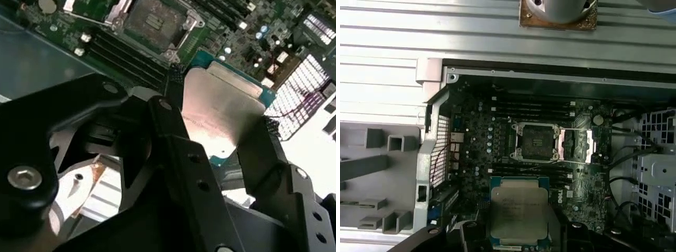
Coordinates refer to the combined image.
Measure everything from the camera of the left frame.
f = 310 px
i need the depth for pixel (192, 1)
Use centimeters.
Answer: About 35.5 cm.
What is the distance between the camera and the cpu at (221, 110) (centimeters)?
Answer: It's roughly 14.8 cm from the lens.
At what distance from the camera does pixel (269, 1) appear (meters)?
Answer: Looks like 0.344 m.
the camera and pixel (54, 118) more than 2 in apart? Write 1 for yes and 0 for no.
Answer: 1
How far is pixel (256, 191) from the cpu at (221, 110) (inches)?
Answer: ~1.7 in
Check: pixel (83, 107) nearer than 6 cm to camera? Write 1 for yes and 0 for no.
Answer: 0
